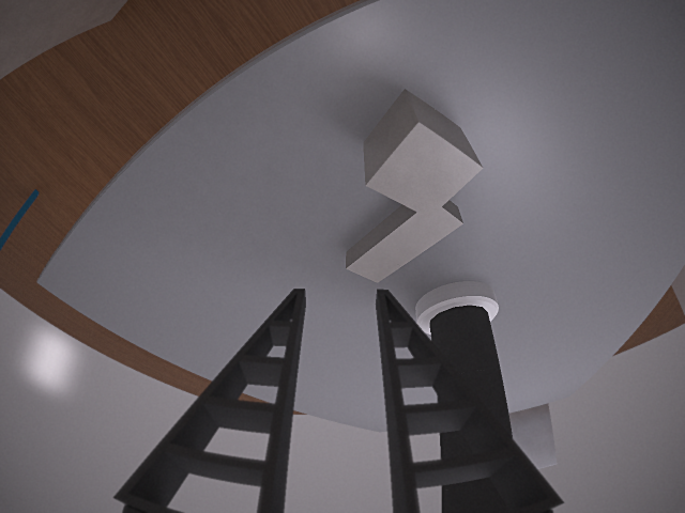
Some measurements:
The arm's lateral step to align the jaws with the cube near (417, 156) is 34 mm right.
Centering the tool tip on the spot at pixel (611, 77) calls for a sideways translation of 164 mm right.
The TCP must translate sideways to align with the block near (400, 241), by 41 mm right.
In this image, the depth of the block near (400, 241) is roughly 211 mm.
